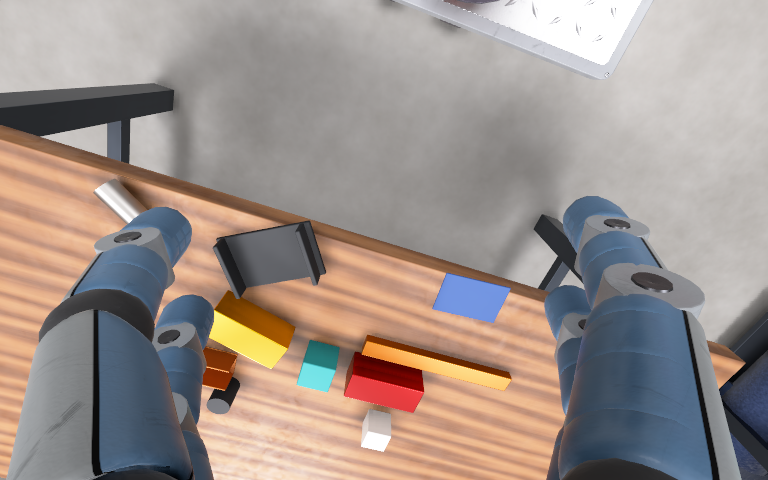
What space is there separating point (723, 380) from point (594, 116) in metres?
0.886

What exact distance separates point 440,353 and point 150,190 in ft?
1.896

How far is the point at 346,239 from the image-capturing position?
602 millimetres

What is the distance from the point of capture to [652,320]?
6.2cm

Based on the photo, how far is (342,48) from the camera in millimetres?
1154

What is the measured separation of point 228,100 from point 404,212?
742 millimetres

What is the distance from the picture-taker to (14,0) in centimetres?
110.2

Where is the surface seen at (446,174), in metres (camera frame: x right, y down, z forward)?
(0.235, -0.246, 1.333)

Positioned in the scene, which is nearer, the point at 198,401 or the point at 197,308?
the point at 198,401

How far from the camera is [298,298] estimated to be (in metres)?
0.640

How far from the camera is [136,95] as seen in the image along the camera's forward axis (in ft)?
3.376

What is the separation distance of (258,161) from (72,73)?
65.1cm

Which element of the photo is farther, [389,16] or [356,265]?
[389,16]

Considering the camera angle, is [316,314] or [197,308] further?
[316,314]

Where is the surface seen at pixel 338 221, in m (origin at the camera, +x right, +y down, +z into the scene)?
(-0.182, -0.074, 1.420)

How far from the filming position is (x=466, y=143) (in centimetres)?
128.3

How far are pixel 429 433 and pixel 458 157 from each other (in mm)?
912

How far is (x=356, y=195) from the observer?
4.500 ft

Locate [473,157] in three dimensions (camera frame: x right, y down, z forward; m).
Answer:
(0.329, -0.303, 1.305)

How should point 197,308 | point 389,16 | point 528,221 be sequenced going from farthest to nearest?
point 528,221, point 389,16, point 197,308

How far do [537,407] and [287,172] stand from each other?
3.566 ft

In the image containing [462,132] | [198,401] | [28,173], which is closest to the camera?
[198,401]

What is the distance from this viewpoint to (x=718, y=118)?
124.0 centimetres
